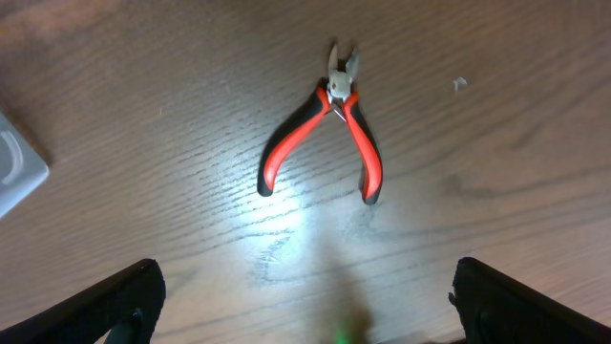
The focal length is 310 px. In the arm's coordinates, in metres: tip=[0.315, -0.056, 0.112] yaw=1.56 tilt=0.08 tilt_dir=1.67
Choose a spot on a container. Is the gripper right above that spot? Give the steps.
Container: at (14, 166)
Where the gripper would land: (289, 151)
Gap right in the picture ≈ -0.180 m
Gap up in the picture ≈ -0.010 m
Picture right, in the arm's axes = (cos(yaw), sin(yaw)) = (cos(1.56), sin(1.56)) = (0.011, 1.000)
Picture up, in the arm's axes = (-sin(yaw), cos(yaw)) = (-1.000, 0.011)
Move = gap right × picture right + gap up × picture up = -0.180 × (0.011, 1.000) + (-0.010) × (-1.000, 0.011) = (0.008, -0.180) m
New position = tip + move = (0.315, -0.056) + (0.008, -0.180) = (0.323, -0.236) m
Length of the move = √(0.008² + (-0.180)²) = 0.180 m
Lined up (within 0.02 m)? 0.180 ≥ 0.02, so no
